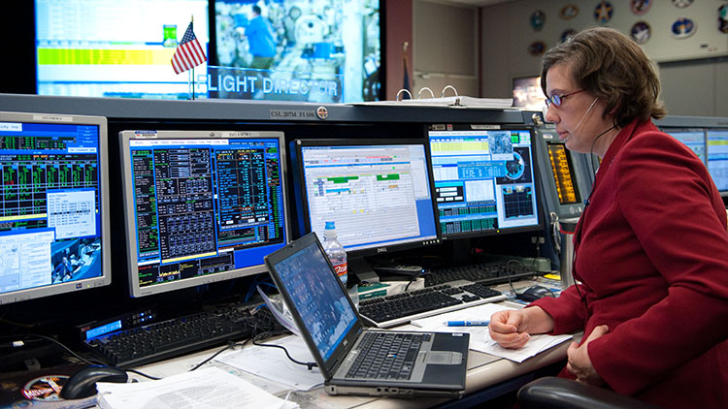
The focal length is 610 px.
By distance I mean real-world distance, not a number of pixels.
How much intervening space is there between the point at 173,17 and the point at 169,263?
3.81m

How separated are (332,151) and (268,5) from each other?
388 cm

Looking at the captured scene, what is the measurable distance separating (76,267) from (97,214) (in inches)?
4.7

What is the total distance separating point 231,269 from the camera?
5.00 feet

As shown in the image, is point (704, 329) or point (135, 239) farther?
point (135, 239)

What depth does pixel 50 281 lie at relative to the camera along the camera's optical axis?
48.5 inches

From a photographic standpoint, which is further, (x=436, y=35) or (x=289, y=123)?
(x=436, y=35)

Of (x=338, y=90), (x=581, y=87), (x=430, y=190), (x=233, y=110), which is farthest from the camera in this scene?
(x=338, y=90)

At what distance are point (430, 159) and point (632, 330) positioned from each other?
96 centimetres

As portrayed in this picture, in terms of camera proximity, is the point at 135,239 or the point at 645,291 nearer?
the point at 645,291

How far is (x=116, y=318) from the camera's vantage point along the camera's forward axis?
134 cm

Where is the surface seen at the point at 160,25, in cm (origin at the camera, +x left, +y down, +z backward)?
(156, -138, -466)

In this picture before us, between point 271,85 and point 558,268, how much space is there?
1.20 meters

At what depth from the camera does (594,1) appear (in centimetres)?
721

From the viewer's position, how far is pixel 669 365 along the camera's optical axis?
1.03 meters

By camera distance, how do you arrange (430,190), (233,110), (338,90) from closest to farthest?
(233,110), (430,190), (338,90)

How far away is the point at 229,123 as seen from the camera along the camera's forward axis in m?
1.69

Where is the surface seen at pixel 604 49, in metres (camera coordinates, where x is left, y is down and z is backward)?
(-0.50, -0.32, -1.25)

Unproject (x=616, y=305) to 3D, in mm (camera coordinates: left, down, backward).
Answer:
(-496, 199, -1187)

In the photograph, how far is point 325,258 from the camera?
134cm

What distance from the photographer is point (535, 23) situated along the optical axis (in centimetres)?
786

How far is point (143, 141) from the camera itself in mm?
1383

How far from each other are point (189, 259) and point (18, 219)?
378 mm
